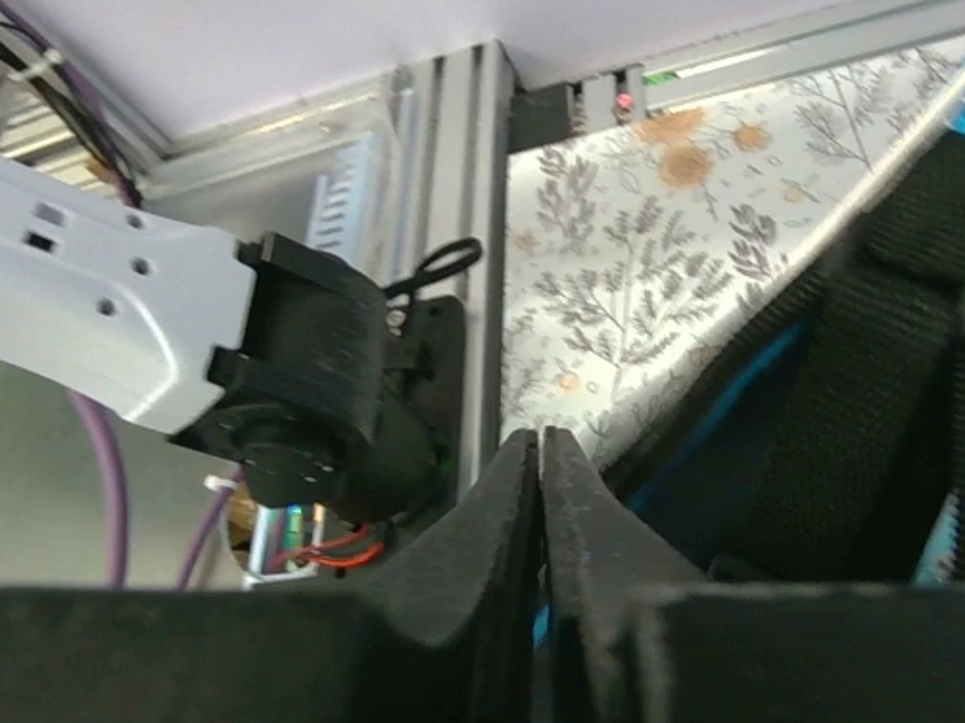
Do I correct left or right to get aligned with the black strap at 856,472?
Right, judging by the image.

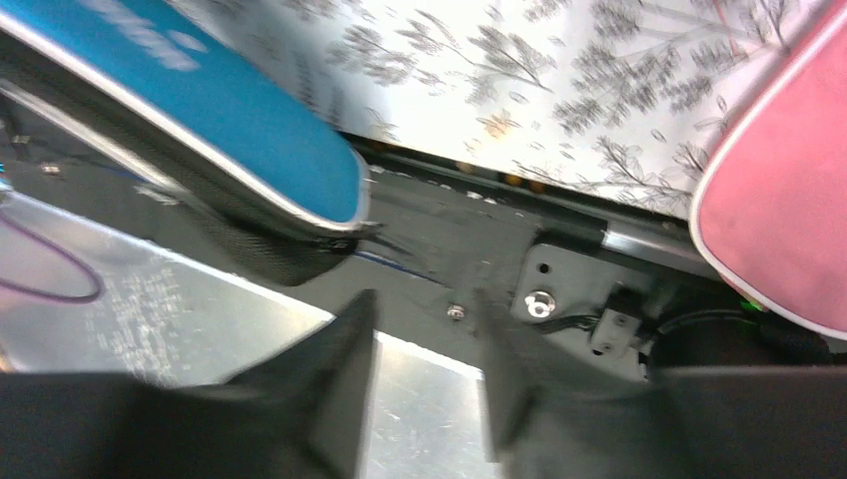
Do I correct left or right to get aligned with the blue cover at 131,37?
Left, judging by the image.

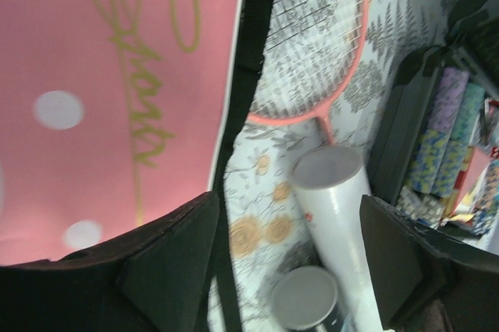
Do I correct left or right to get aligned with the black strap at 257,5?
Left, judging by the image.

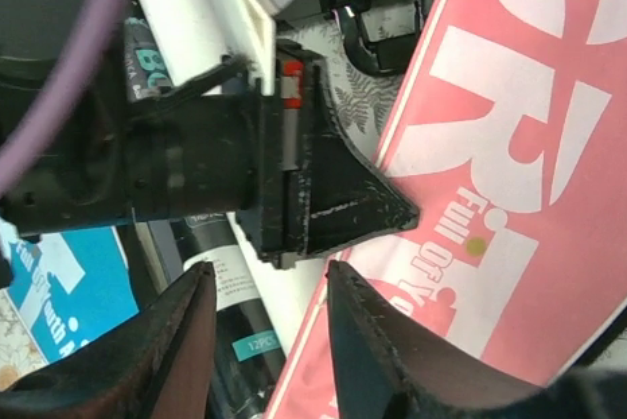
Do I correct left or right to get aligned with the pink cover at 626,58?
Right, judging by the image.

